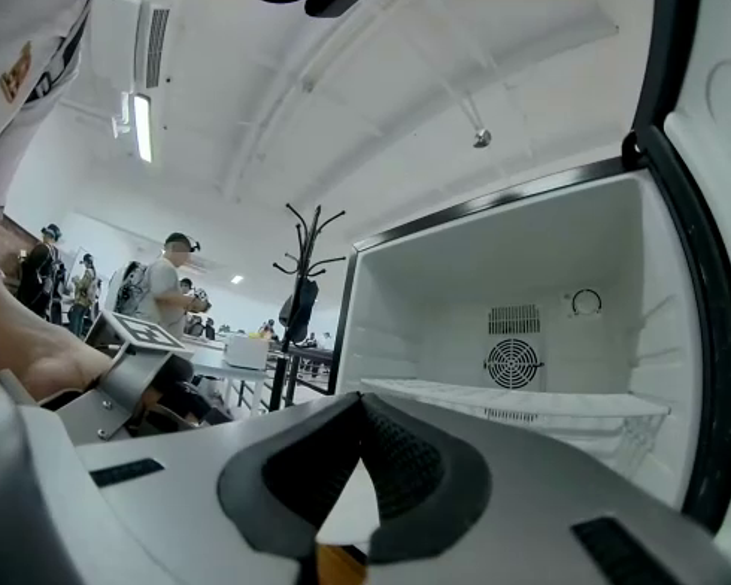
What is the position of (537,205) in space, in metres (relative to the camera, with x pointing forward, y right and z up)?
(0.193, 0.179, 0.088)

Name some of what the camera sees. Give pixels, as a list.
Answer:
- coat rack (305, 272)

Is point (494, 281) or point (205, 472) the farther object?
point (494, 281)

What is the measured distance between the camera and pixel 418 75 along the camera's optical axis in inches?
60.13

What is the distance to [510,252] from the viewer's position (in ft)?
0.91

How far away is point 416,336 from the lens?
0.45 metres

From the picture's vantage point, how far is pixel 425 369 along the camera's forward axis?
0.45 metres

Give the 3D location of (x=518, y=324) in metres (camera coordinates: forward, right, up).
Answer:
(0.352, 0.266, -0.057)

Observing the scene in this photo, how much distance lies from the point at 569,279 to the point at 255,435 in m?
0.43

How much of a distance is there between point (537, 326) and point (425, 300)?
223 mm

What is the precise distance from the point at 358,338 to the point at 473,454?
0.985 ft

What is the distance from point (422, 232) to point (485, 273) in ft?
0.46

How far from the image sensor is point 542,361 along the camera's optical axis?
1.004 ft

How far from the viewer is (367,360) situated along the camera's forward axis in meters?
0.36

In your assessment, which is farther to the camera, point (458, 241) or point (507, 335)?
point (507, 335)

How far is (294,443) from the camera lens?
62mm

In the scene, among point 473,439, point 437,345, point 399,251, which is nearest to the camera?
point 473,439

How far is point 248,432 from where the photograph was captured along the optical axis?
0.209 feet
